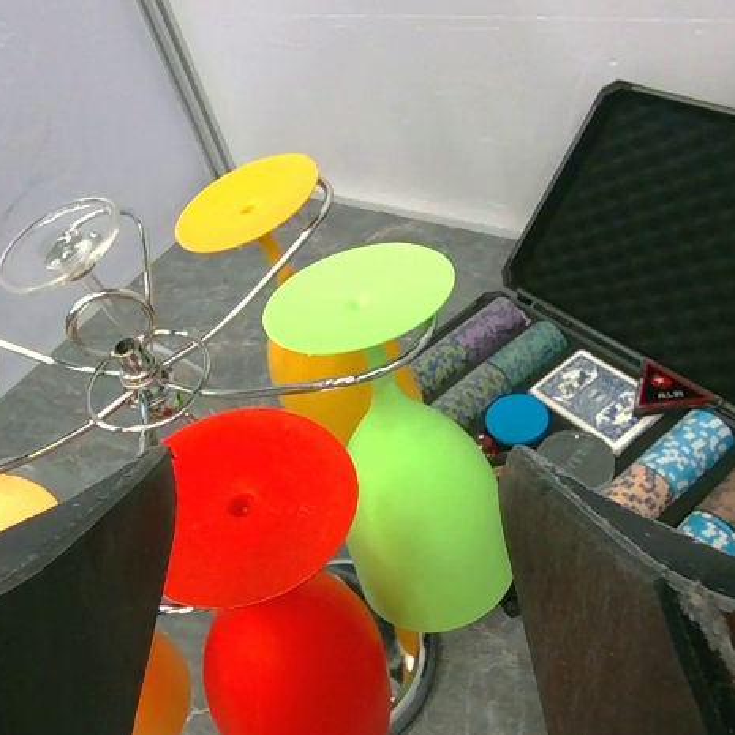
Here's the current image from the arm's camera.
Sideways adjustment for the grey disc at [572, 449]?
Right: 17.5 cm
Can you tell how far the grey disc at [572, 449] is from the camera?
51.7 cm
